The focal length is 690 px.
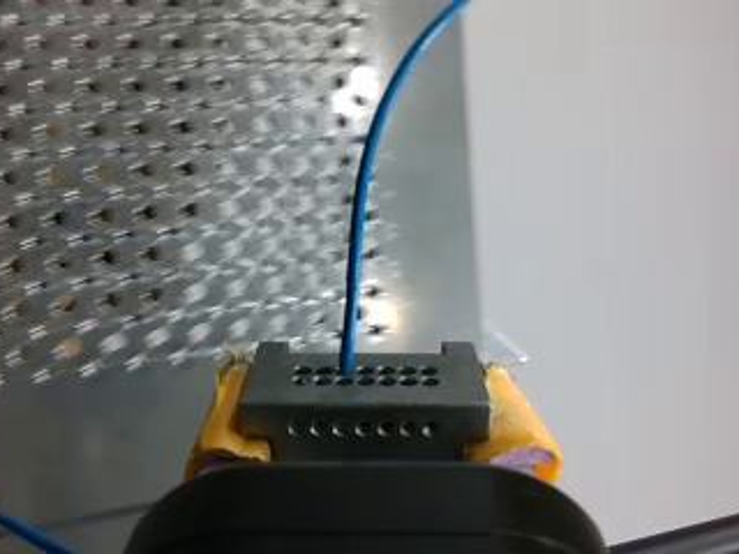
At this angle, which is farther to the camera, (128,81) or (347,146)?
(347,146)

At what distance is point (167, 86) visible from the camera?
1.100 ft

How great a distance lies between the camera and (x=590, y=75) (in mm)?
425

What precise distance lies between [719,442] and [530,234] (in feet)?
0.65

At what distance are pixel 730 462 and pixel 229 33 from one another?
0.41m

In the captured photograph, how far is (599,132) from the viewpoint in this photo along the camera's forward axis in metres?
0.43

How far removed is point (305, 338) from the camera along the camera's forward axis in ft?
1.16

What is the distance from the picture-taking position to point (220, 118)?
343 mm

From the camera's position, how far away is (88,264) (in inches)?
12.75

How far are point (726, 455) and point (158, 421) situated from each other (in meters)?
0.37

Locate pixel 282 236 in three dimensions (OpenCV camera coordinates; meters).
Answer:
(-0.044, -0.020, 0.351)

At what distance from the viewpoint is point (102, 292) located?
1.067ft

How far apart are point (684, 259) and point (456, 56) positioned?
199 mm

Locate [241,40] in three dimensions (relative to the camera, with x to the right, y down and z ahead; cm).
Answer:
(-6.3, -11.7, 34.6)

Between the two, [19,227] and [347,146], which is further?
[347,146]

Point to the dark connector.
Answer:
[366, 400]

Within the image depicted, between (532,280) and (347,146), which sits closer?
(347,146)

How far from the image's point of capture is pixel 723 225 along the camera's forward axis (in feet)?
1.50
